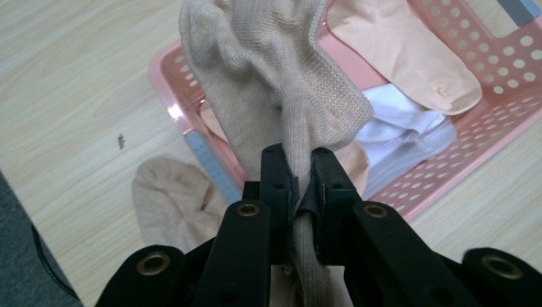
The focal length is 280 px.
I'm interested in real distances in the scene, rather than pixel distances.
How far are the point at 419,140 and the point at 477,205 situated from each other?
0.331 ft

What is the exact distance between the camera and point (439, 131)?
28.4 centimetres

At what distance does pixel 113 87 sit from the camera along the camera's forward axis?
0.949 ft

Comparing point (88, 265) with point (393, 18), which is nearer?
point (88, 265)

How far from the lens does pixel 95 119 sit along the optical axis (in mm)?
284

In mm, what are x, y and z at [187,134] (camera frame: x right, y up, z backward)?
(-61, 14, -202)

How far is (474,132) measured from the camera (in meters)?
0.262

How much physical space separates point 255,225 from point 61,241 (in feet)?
0.959

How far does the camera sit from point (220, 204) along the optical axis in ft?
0.918

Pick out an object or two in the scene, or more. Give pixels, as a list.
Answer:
- beige sock [275,83]

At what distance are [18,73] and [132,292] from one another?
1.154 ft

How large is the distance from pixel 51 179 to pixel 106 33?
162 millimetres

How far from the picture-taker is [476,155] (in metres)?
0.217

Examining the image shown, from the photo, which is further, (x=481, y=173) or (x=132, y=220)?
(x=481, y=173)

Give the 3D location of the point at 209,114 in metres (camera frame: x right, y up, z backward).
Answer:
(-0.062, 0.039, -0.279)

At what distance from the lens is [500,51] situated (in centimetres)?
26.7

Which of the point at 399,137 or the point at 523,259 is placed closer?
the point at 399,137

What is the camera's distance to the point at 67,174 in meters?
0.276
